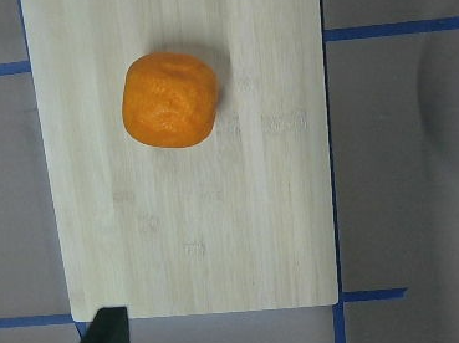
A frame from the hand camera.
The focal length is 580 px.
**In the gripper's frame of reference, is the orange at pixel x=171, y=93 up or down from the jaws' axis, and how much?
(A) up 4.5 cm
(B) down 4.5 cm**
(A) up 4.5 cm

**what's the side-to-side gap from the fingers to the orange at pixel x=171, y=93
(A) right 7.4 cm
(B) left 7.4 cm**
(B) left 7.4 cm

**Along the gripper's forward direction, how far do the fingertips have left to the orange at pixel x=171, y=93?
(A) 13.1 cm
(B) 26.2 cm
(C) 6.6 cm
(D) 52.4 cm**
(B) 26.2 cm

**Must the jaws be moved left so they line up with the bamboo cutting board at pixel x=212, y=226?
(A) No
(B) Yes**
(B) Yes

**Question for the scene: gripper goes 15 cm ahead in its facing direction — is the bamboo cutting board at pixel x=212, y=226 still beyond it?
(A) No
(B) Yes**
(B) Yes

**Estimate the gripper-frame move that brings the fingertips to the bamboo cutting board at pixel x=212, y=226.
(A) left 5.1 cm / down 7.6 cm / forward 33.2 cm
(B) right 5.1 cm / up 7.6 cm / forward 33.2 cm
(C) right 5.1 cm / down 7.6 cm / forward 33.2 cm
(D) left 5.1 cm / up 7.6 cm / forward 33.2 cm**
(A) left 5.1 cm / down 7.6 cm / forward 33.2 cm

